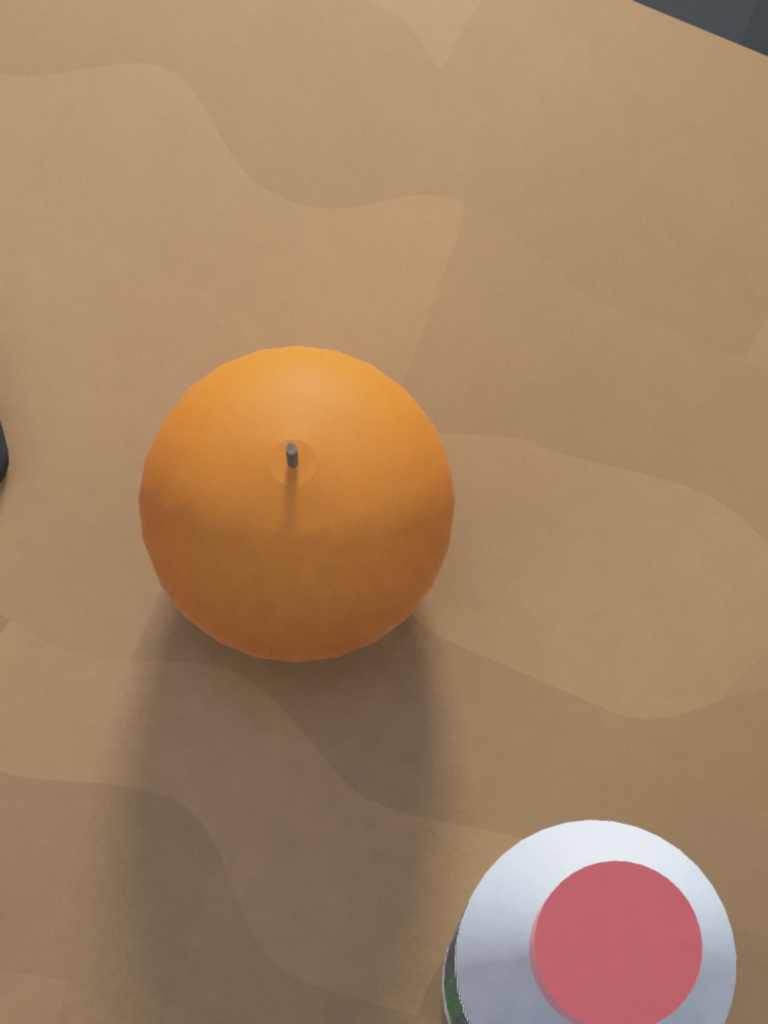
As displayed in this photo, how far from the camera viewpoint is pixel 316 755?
52.5cm

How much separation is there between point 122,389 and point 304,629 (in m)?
0.099

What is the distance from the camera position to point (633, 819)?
1.712 feet

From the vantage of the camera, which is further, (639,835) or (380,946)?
(380,946)

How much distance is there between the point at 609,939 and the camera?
0.393 m

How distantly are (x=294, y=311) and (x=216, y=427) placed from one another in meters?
0.082

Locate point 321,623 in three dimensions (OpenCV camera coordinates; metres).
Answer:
(-0.014, 0.024, 0.483)

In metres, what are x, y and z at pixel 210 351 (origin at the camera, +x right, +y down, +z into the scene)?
(-0.044, -0.040, 0.552)

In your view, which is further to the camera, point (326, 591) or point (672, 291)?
point (672, 291)

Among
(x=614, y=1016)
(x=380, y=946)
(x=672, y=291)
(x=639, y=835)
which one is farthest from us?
(x=672, y=291)

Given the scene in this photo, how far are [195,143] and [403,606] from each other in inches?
5.81

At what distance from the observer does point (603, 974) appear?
1.283ft

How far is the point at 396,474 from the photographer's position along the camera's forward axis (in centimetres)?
48.1

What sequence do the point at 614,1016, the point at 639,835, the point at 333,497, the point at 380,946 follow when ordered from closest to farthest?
1. the point at 614,1016
2. the point at 639,835
3. the point at 333,497
4. the point at 380,946

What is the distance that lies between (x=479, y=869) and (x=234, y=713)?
0.069m

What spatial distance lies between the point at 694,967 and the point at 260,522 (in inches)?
5.51

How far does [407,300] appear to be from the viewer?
0.557 meters

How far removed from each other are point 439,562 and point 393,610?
0.054ft

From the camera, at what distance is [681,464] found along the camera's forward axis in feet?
1.790

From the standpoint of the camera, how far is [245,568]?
0.476 metres

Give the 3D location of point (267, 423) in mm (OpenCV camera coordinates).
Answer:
(-25, -19, 479)

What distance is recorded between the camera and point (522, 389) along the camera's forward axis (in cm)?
55.0

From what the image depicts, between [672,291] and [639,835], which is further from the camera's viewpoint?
[672,291]
